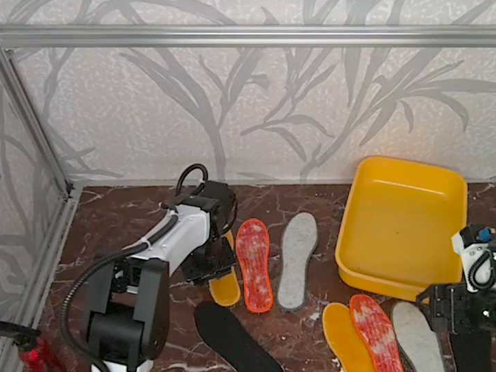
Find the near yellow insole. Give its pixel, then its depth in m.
(339, 326), 0.984 m
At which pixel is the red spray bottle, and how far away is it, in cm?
(44, 370), 90.4 cm
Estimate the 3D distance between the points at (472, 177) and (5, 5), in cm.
106.3
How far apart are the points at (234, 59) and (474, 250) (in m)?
0.611
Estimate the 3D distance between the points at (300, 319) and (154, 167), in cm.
54.0
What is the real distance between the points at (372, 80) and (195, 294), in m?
0.574
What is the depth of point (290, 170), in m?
1.244
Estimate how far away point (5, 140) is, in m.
1.036
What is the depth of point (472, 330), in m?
0.691
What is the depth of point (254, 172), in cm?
124.7
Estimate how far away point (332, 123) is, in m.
1.142
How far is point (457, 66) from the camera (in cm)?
103.5
